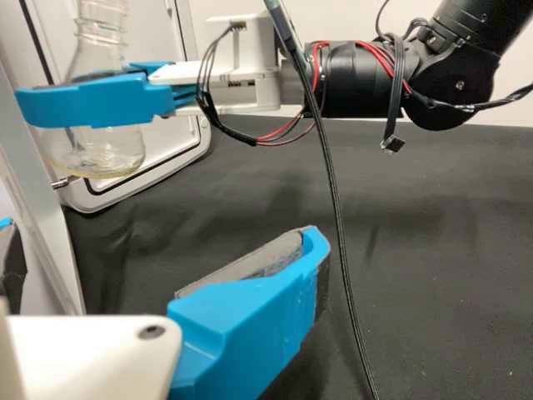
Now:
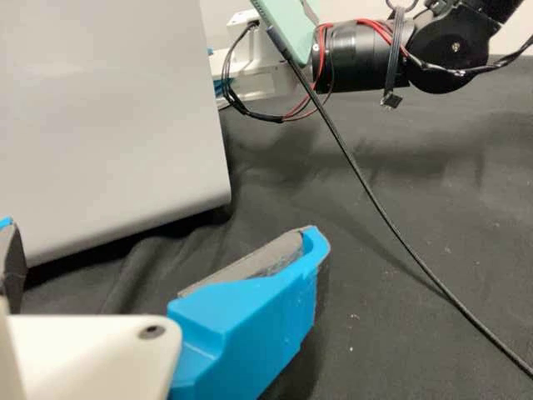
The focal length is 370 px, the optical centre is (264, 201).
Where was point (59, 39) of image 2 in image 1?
out of view
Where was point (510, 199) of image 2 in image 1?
[438, 326]
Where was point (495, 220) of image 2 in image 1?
[419, 361]
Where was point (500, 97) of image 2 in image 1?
[430, 177]
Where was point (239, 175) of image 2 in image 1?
[128, 294]
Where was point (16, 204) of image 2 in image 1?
out of view
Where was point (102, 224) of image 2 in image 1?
out of view
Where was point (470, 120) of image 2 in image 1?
[397, 207]
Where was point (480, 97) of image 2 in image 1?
[410, 176]
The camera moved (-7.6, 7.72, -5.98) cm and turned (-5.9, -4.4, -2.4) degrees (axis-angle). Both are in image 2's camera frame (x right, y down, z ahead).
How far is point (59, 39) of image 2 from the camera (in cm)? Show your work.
In image 1: out of view, so can't triangulate
Estimated depth: about 23.3 cm
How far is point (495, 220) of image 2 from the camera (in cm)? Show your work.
In image 1: (419, 361)
Lens distortion: small
Without the rotation = (419, 361) rotated by (5.9, 4.4, 2.4) degrees = (440, 329)
Parallax in y = 329 - 220 = 109 px
Pixels from centre = 329 - 201 = 128 px
Depth = (focal length * move down - pixels from centre * move ahead) / parallax = (370 * 7.72 - 128 * (-5.98)) / 109 = (2856.4 - (-765.44)) / 109 = 3621.84 / 109 = 33.2 cm
